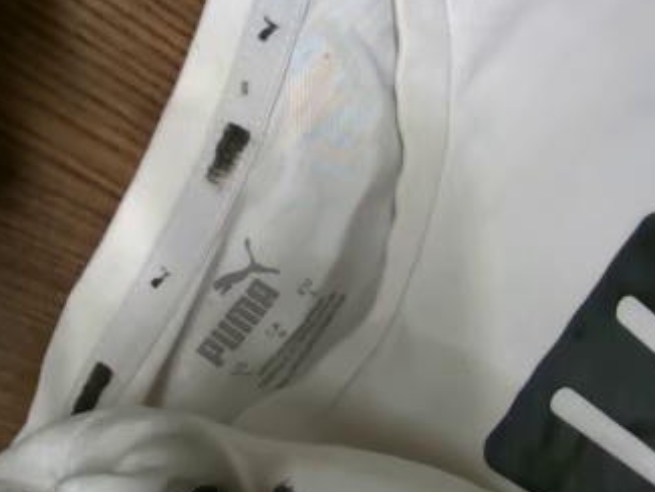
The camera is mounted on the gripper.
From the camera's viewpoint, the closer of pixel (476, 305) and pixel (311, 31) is pixel (311, 31).
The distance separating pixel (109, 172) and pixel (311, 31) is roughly 5.2cm.
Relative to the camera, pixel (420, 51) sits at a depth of 15.1cm.
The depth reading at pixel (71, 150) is 13.0cm.
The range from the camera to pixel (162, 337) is 14.0cm.
